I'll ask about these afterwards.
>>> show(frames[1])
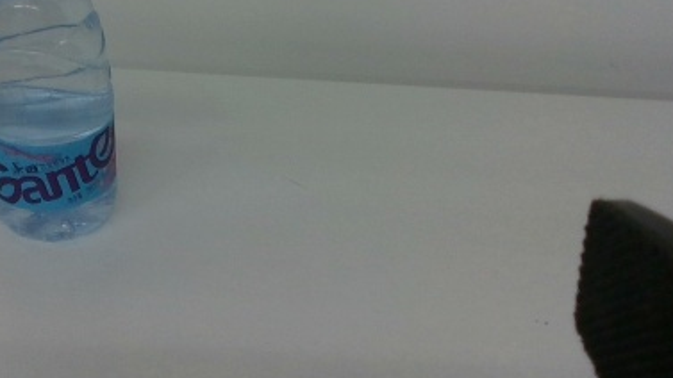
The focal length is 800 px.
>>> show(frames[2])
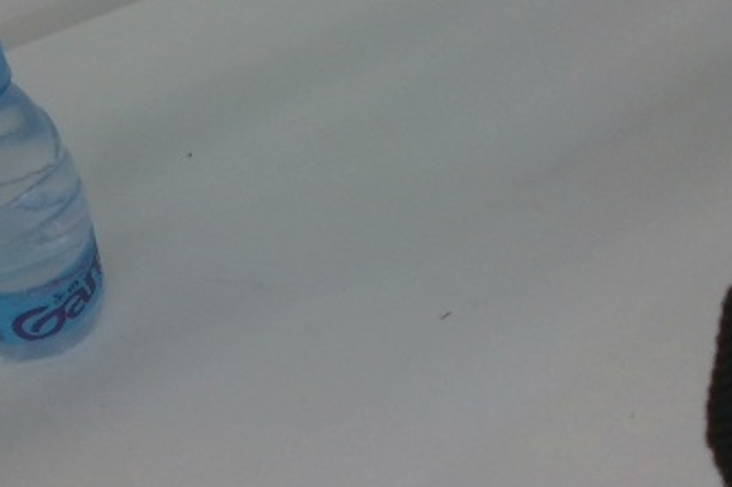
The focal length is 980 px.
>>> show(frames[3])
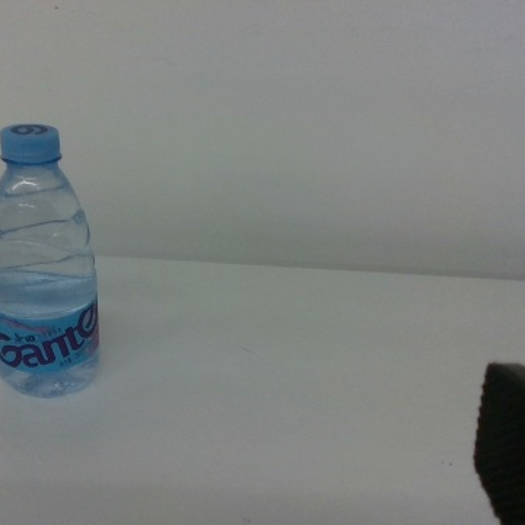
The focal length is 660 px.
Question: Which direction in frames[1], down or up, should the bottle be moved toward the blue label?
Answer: down

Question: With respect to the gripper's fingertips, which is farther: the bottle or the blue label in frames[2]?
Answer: blue label

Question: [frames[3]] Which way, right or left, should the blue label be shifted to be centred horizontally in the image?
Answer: right

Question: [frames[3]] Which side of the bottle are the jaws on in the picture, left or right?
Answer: right

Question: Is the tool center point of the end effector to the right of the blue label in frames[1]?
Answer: yep

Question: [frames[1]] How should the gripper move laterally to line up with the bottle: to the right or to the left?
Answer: left

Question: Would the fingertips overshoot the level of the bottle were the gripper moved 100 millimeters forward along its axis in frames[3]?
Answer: nope

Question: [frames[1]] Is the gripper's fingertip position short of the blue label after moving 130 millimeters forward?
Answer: yep

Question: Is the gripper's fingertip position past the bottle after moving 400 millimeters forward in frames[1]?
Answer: yep

